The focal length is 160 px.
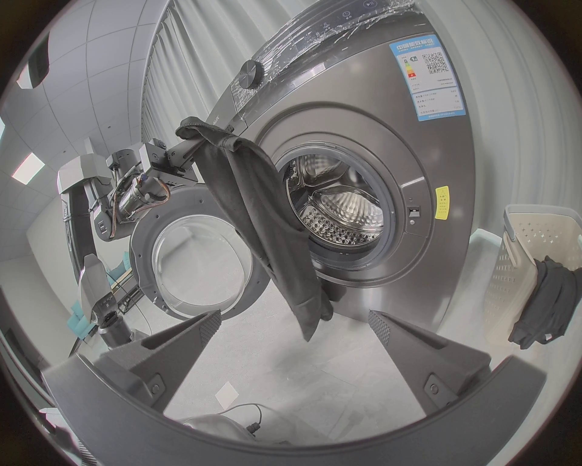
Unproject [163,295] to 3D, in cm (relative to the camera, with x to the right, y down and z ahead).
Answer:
(-39.9, 19.7, 38.5)

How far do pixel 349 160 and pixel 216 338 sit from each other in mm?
995

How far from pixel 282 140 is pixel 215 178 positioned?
0.178 meters

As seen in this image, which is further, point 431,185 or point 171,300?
point 171,300

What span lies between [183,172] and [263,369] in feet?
2.348

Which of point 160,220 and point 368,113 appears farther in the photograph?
point 160,220

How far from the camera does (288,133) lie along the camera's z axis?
28.2 centimetres

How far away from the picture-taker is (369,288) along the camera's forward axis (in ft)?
1.269

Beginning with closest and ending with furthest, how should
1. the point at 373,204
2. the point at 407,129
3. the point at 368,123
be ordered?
1. the point at 407,129
2. the point at 368,123
3. the point at 373,204

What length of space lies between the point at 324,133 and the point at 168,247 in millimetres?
473

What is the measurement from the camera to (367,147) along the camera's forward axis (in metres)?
0.214

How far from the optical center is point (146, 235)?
33.6 centimetres

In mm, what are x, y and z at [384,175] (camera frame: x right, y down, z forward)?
(150, -91, 224)

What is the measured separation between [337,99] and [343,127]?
0.046 metres

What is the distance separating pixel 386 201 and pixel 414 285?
8.33 inches

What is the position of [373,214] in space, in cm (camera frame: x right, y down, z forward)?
(32.6, -7.0, 58.0)

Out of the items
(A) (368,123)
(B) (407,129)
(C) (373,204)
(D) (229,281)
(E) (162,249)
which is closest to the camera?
(B) (407,129)

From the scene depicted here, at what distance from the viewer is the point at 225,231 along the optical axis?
422mm

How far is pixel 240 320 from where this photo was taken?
30.89 inches

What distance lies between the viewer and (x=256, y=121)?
11.38 inches

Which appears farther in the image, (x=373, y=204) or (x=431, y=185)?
(x=373, y=204)

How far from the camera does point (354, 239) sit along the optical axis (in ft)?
1.569

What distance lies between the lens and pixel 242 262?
470 millimetres
